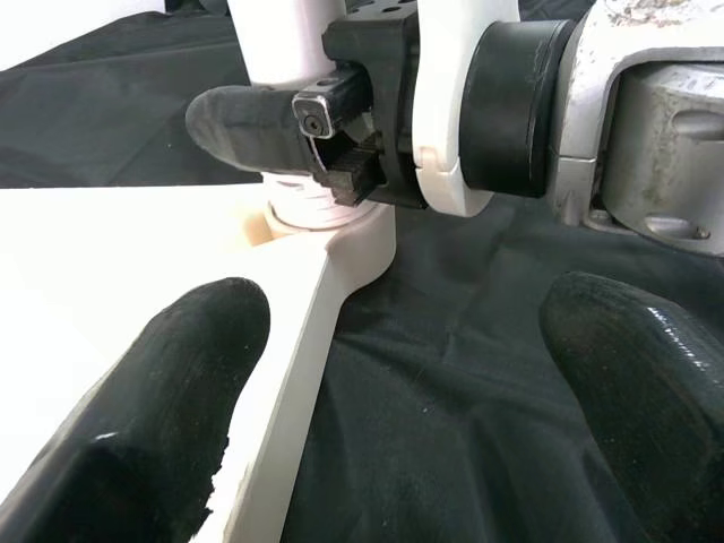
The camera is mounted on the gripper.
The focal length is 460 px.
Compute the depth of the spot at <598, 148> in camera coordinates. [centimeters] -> 9.8
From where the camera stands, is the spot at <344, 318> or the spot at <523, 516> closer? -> spot at <523, 516>
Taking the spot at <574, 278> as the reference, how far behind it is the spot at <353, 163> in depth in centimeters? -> 3.7
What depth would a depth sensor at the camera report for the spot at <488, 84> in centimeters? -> 10.5
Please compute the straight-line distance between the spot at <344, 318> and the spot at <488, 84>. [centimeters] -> 12.8
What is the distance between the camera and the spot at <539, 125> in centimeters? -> 10.2
